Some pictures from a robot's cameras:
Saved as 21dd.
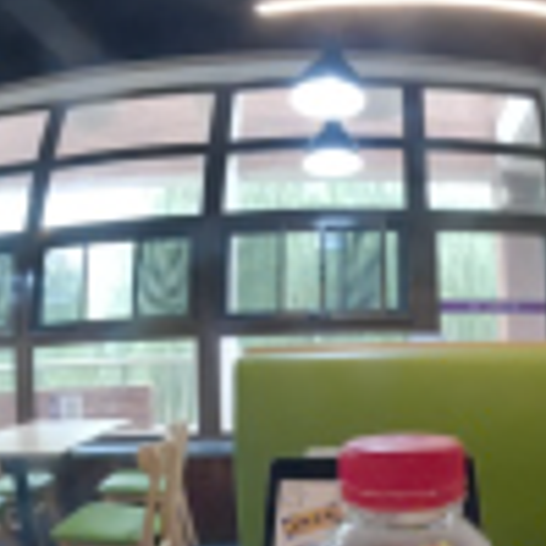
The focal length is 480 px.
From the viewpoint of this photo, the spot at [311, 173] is 3.09 m away.
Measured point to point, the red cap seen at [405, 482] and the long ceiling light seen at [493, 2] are 1.13 m apart.
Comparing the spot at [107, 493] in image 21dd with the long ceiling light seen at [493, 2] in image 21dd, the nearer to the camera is the long ceiling light seen at [493, 2] in image 21dd.
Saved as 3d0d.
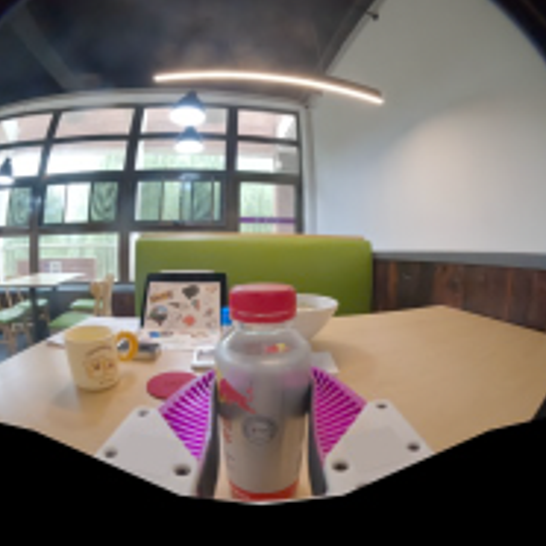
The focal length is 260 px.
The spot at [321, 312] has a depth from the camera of 0.47 m.
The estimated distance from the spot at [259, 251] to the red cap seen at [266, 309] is 1.18 m.
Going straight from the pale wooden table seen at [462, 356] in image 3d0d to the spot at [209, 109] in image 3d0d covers 3.52 m.
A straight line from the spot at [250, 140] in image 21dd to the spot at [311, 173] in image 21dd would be 0.48 m long.
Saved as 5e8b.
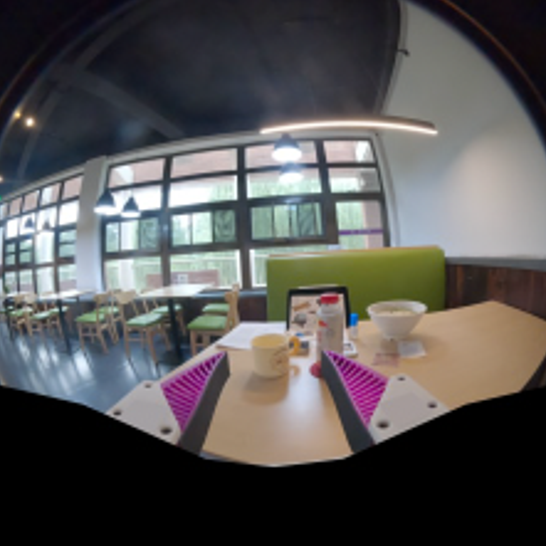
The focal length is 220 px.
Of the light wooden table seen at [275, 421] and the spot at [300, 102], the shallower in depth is the light wooden table seen at [275, 421].
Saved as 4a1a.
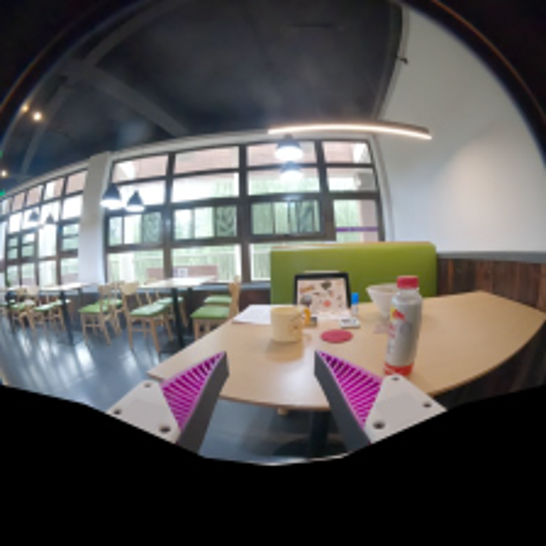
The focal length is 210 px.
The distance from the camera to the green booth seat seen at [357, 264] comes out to 1.39 m.
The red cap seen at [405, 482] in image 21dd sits 0.09 m from the camera.
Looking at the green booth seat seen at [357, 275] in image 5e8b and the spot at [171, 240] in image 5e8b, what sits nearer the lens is the green booth seat seen at [357, 275] in image 5e8b.
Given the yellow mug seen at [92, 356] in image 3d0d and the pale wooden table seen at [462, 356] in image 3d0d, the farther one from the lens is the pale wooden table.
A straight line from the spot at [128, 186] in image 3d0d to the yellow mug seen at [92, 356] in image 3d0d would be 3.03 m long.
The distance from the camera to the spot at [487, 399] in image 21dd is 0.95 m.
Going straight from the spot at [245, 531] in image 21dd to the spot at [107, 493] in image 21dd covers 1.38 m.
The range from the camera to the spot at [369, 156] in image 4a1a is 2.93 m.
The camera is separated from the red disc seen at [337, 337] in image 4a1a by 0.53 m.
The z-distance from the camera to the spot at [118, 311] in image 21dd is 3.08 m.
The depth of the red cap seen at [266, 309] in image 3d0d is 0.11 m.
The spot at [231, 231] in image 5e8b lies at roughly 3.28 m from the camera.
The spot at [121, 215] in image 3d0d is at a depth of 2.65 m.
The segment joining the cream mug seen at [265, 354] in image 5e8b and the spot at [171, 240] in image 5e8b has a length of 3.39 m.
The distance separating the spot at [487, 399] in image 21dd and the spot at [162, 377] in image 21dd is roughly 2.40 m.
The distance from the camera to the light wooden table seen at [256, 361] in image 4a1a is 0.42 m.
